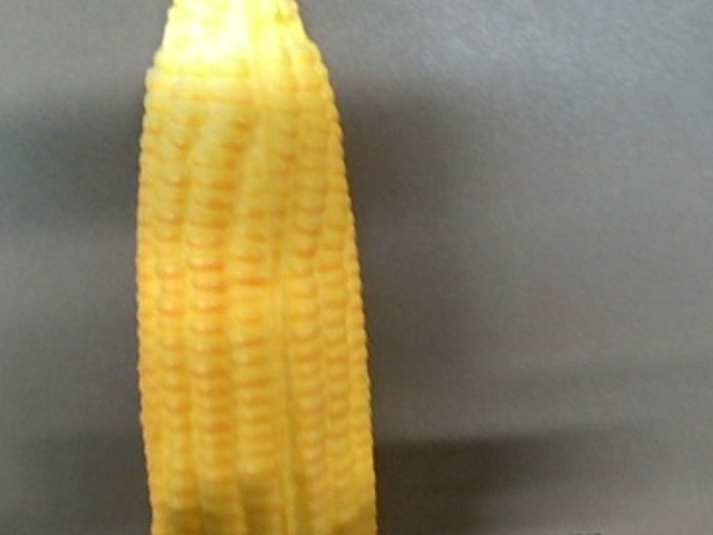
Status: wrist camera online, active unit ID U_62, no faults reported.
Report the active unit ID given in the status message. U_62
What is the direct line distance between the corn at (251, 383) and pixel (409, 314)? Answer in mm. 52
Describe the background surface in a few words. A plain grey surface
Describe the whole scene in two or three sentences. A yellow ear of corn, or a realistic imitation of one, runs vertically through the left half of the view against a plain grey surface. Its top is brightly lit, and its lower end goes out of the frame. Soft dark shadows fall on the grey surface on both sides.
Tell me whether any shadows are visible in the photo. Yes, there are shadows.
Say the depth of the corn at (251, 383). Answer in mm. 146
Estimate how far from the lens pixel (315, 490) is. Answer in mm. 154
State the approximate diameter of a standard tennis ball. A standard tennis ball is about 6.7 centimetres in diameter.
